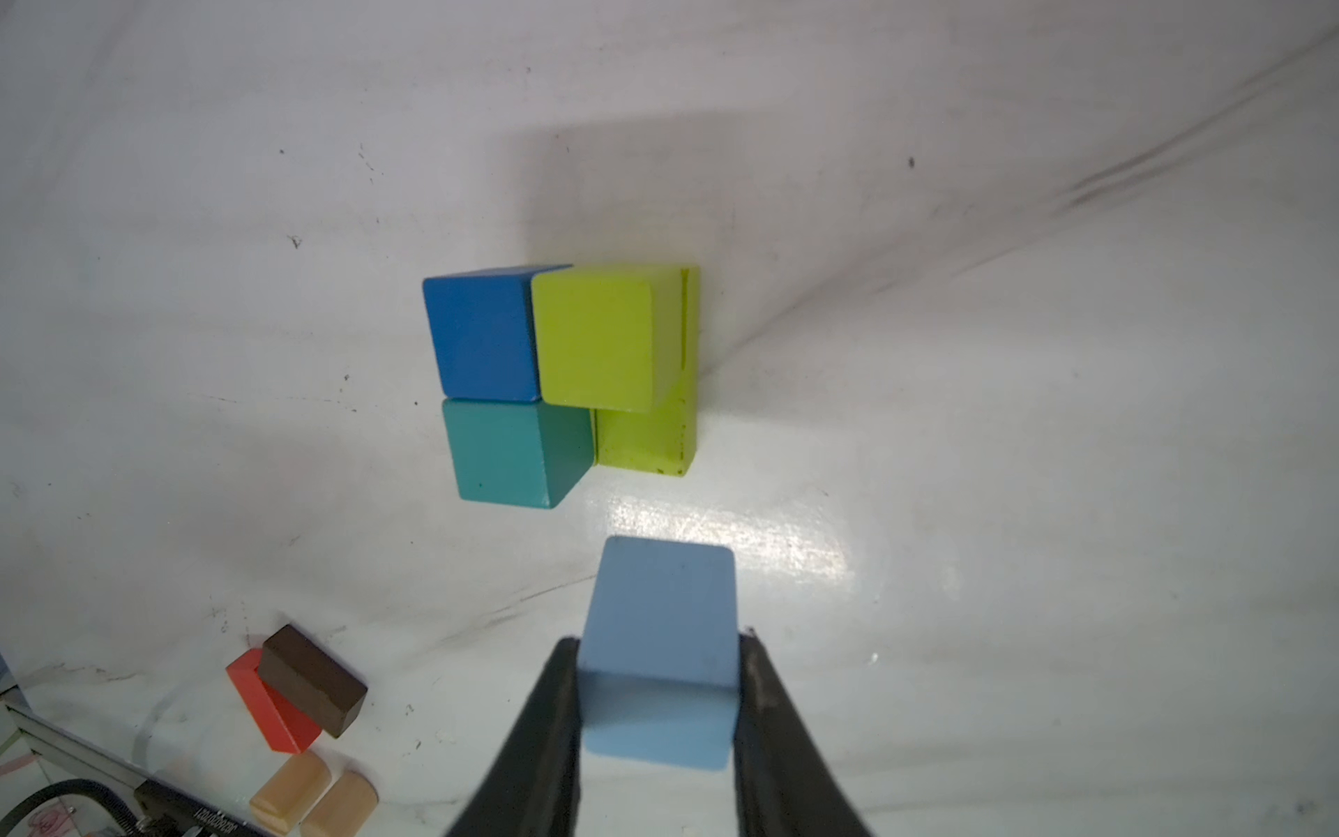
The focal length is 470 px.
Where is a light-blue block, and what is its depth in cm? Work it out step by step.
Location: (657, 658)
Edge pixels: (581, 644), (738, 660)
Apparent span = √((738 - 581)² + (660 - 644)²) = 158 px
Actual span ≈ 2.9 cm
Distance = focal length · actual span / apparent span = 470 · 2.9 / 158 = 8.6 cm
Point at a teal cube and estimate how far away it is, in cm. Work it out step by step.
Location: (523, 448)
Edge pixels: (516, 505), (519, 402)
Apparent span = √((519 - 516)² + (505 - 402)²) = 103 px
Actual span ≈ 2.9 cm
Distance = focal length · actual span / apparent span = 470 · 2.9 / 103 = 13.2 cm
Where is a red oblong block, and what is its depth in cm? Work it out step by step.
Location: (290, 730)
Edge pixels: (236, 659), (305, 750)
Apparent span = √((305 - 236)² + (750 - 659)²) = 114 px
Actual span ≈ 6.6 cm
Distance = focal length · actual span / apparent span = 470 · 6.6 / 114 = 27.2 cm
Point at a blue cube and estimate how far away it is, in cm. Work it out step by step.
Location: (481, 321)
Edge pixels: (494, 268), (499, 400)
Apparent span = √((499 - 494)² + (400 - 268)²) = 132 px
Actual span ≈ 3.1 cm
Distance = focal length · actual span / apparent span = 470 · 3.1 / 132 = 11.0 cm
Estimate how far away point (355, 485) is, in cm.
21.7
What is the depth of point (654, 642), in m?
0.09
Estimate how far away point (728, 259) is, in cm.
13.8
